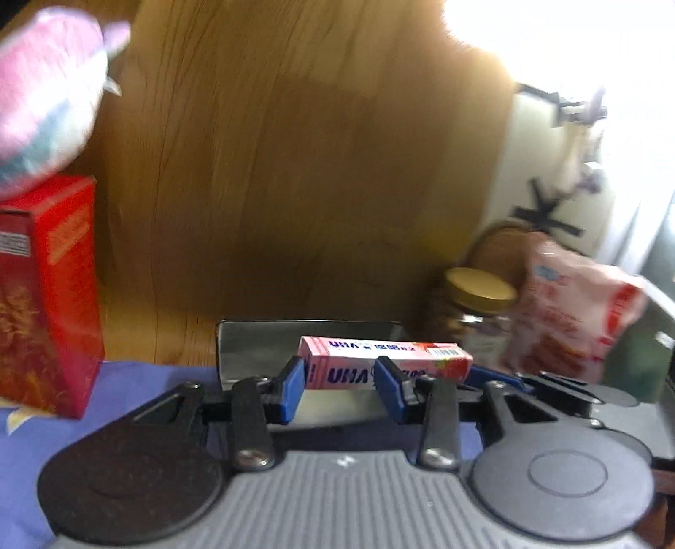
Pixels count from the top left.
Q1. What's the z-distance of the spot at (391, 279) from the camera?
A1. About 37.7 cm

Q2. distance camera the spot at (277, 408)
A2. About 9.4 cm

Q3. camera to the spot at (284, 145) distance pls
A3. About 25.6 cm

